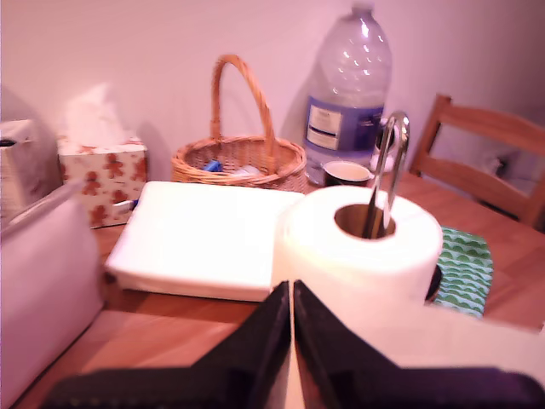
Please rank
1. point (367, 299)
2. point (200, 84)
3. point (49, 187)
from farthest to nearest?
point (200, 84) > point (49, 187) > point (367, 299)

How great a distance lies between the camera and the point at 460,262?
1.804 feet

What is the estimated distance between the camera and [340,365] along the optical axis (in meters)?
0.08

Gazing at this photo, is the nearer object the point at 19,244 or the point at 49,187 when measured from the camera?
the point at 19,244

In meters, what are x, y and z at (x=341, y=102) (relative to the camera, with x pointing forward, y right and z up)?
(0.723, 0.117, 0.199)

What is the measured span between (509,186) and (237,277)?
0.69 meters

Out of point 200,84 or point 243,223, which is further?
point 200,84

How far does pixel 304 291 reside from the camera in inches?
4.77

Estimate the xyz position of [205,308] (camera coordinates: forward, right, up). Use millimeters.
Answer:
(464, -88, -119)

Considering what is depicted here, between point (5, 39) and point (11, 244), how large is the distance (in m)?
0.33

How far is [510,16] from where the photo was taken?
103.1 cm

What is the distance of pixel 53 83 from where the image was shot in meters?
0.56

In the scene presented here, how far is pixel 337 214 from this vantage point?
240 mm

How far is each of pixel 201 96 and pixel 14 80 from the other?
0.28 metres

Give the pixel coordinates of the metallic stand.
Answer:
[387, 170]

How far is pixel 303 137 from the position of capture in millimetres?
870

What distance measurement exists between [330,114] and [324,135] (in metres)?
0.04

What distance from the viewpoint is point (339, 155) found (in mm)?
764
